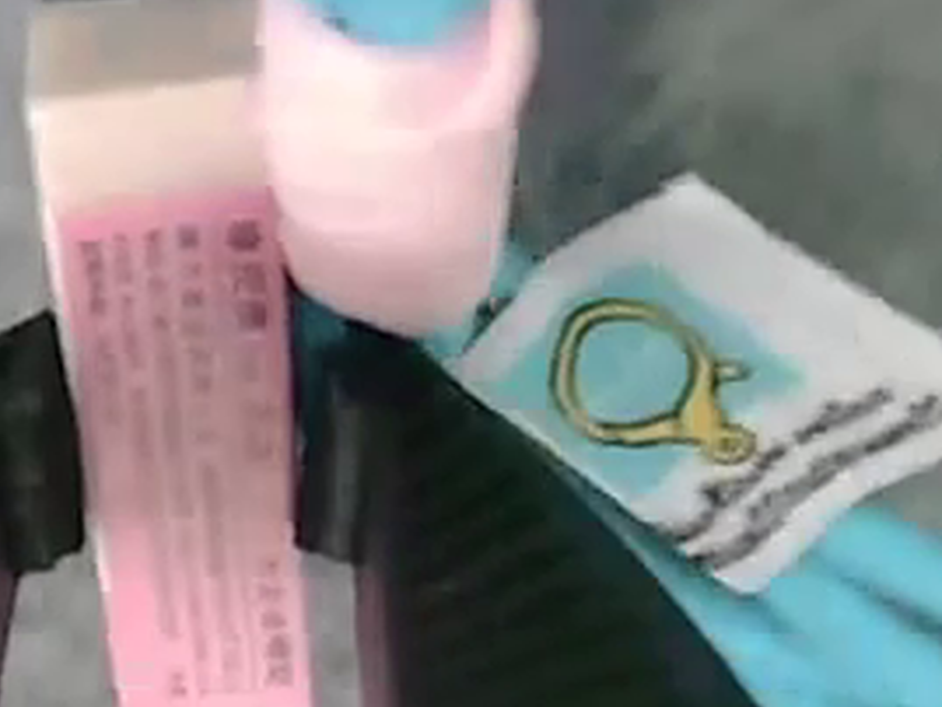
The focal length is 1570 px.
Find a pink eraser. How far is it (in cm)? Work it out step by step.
Pixel: (159, 215)
Endpoints: (70, 376), (289, 350)
Span in pixels = √((289 - 70)² + (376 - 350)²) = 221 px
Real span ≈ 1.6 cm
Distance from the camera = focal length × real span / span in pixels = 1570 × 1.6 / 221 = 11.4 cm
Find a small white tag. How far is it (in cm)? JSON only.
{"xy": [681, 355], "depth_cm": 12.4}
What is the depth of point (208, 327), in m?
0.12
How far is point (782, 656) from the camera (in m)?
0.14
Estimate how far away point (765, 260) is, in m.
0.12
